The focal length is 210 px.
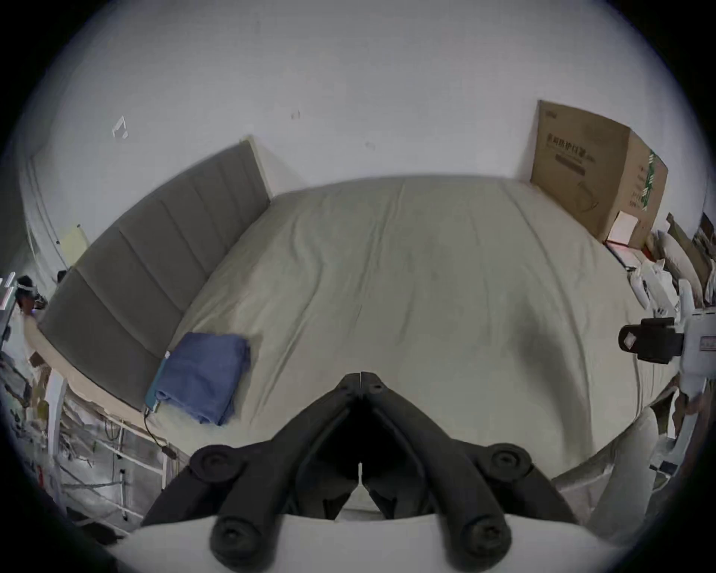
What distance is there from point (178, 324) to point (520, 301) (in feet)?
2.879

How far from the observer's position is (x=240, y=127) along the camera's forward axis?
785 millimetres

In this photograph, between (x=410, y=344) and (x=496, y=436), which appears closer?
(x=496, y=436)

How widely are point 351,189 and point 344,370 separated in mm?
815

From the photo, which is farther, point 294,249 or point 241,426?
point 294,249

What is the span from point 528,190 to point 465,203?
0.483m

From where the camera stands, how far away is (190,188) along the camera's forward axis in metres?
0.503

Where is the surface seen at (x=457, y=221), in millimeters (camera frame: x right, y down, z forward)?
(307, -204, 593)

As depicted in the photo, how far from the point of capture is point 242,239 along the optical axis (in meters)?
0.759

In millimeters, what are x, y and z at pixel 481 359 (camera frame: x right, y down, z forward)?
(207, 121, 305)

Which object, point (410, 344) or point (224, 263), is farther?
point (224, 263)

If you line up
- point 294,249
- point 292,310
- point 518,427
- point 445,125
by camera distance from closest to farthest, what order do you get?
1. point 518,427
2. point 292,310
3. point 294,249
4. point 445,125

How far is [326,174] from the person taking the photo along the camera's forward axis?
100.0 cm

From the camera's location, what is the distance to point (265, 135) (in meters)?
0.834

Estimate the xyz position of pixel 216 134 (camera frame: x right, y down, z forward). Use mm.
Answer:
(-781, -839, 789)

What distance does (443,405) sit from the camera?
271mm

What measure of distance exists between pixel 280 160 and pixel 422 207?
784mm

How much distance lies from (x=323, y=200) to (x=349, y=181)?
0.764 ft

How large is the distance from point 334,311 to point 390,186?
2.251 feet

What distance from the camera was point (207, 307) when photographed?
50.2 cm

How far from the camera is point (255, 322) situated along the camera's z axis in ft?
1.440

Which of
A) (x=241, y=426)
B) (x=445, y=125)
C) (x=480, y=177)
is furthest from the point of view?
(x=480, y=177)

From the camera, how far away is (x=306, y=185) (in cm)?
104.6
